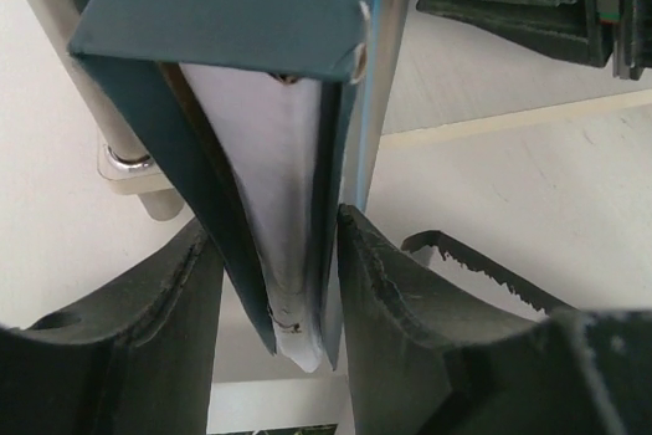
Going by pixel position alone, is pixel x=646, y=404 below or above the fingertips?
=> below
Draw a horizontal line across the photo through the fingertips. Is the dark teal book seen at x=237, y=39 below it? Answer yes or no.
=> no
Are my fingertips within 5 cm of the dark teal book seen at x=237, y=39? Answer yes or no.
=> no
